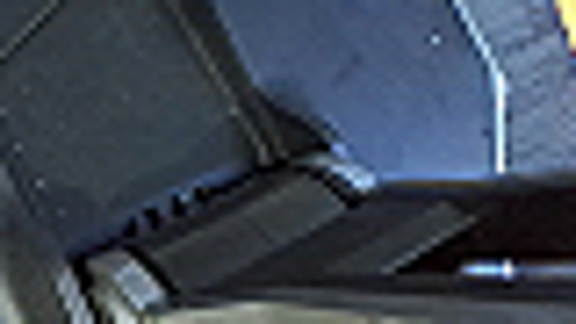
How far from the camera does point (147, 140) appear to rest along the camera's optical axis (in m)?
0.460

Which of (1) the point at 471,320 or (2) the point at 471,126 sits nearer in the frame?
(1) the point at 471,320

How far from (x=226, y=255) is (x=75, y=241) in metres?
0.124

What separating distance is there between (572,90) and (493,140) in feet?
1.951

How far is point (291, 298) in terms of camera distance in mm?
240

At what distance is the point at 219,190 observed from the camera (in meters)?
0.470

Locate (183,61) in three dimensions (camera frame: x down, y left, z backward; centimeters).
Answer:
(-7.8, 8.1, -49.7)

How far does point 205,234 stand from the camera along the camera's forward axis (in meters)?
0.353

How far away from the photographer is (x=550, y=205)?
0.878 ft

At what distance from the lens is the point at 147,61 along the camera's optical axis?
48.4 cm

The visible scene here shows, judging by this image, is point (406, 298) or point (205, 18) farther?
point (205, 18)

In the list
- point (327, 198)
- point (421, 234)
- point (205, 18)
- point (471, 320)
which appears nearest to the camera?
point (471, 320)

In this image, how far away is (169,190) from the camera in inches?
17.83

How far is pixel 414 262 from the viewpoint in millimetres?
280

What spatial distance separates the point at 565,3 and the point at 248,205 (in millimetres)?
912

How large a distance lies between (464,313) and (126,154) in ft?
1.026

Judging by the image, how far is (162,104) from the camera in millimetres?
475

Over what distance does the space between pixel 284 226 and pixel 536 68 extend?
819mm

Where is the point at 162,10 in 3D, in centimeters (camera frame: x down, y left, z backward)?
(-11.9, 10.0, -50.5)

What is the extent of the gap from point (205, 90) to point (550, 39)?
30.31 inches

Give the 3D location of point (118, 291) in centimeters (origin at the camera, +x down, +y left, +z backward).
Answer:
(6.8, 8.8, -32.5)

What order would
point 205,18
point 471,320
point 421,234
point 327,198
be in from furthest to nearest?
1. point 205,18
2. point 327,198
3. point 421,234
4. point 471,320
